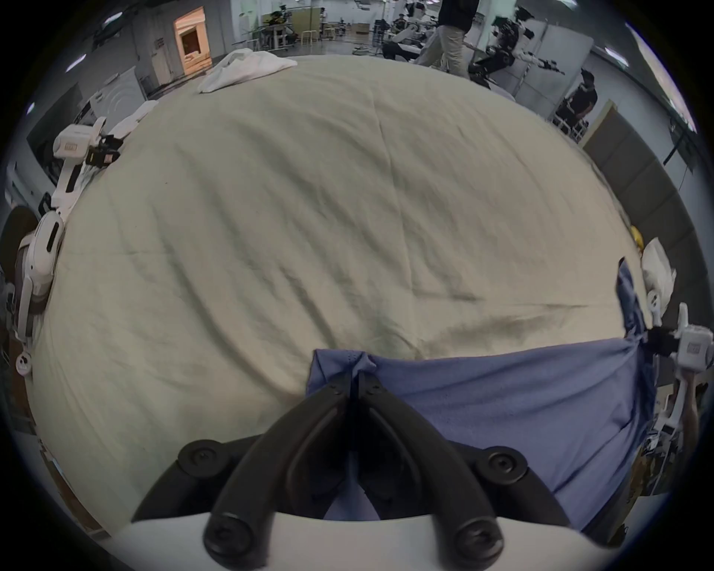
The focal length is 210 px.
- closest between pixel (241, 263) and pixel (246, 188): Pixel (241, 263)
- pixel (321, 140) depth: 6.7 inches
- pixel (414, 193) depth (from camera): 6.0 inches
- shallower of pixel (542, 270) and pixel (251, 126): Pixel (542, 270)
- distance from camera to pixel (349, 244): 5.2 inches
